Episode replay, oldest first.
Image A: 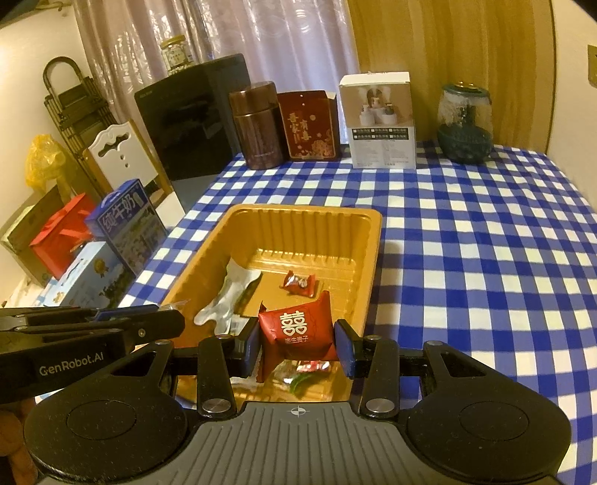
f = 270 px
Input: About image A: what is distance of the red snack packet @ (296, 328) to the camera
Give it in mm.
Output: 135
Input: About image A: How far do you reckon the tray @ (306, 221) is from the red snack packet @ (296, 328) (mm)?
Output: 255
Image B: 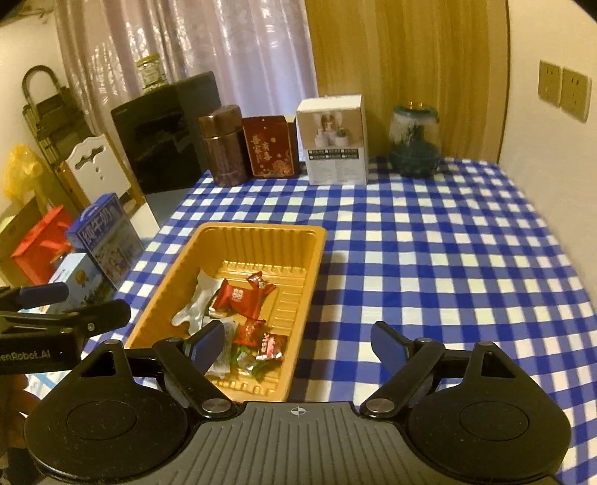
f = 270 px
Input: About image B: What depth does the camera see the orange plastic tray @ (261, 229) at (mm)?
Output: 438
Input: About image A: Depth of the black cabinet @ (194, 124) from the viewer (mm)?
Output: 779
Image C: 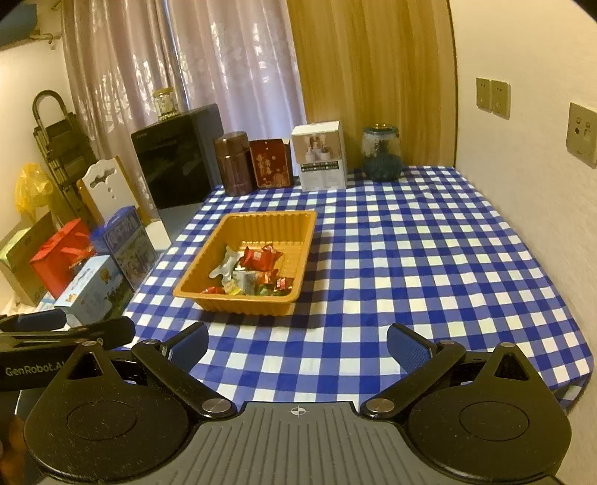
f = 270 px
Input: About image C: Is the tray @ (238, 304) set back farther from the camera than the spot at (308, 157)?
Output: No.
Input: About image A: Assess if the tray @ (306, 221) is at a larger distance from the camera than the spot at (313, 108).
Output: No.
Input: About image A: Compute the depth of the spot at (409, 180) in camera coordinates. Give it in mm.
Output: 487
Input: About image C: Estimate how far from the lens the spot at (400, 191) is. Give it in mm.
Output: 753
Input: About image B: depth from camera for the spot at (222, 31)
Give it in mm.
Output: 1109
